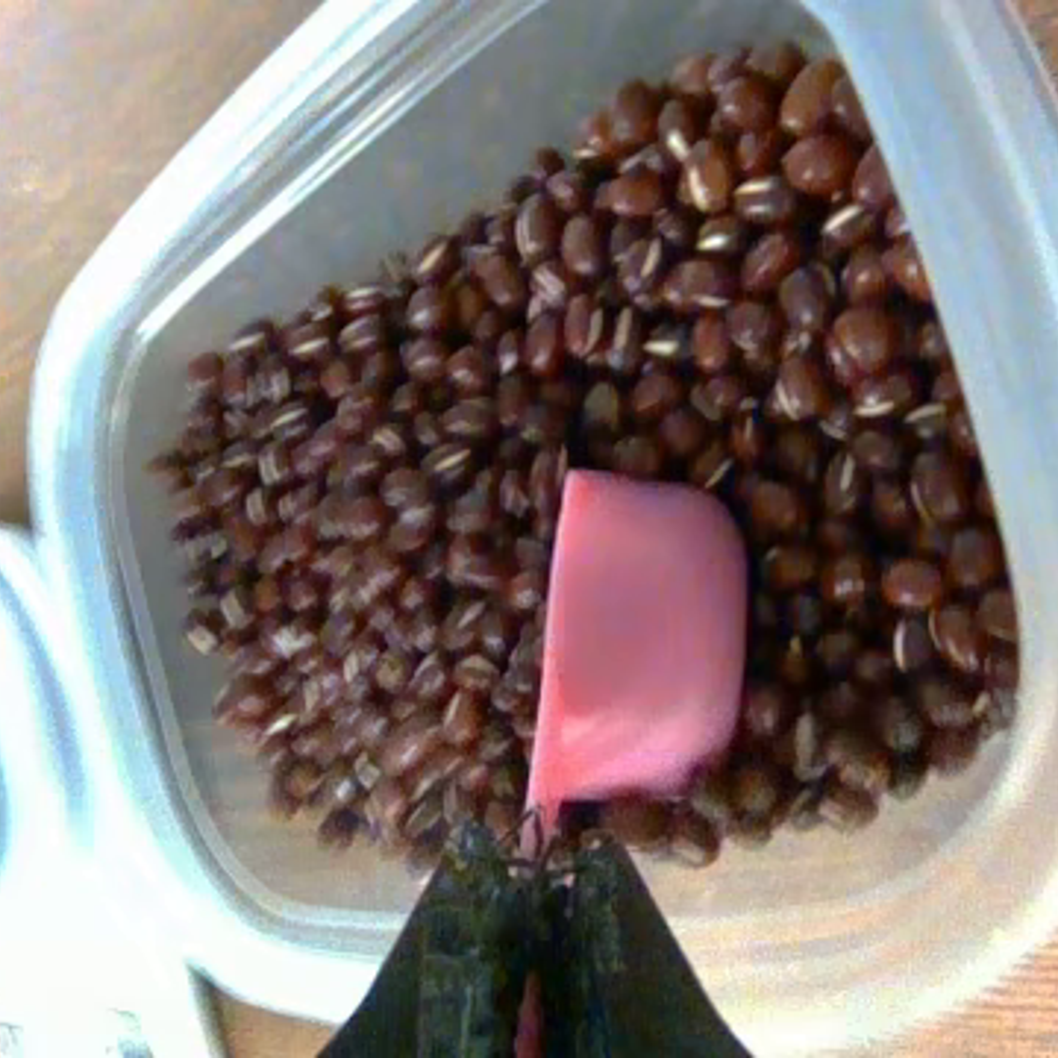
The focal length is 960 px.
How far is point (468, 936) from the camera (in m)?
0.07
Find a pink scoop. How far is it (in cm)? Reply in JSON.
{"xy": [645, 615], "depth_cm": 10.5}
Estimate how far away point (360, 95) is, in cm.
11.1
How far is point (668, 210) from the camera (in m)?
0.12
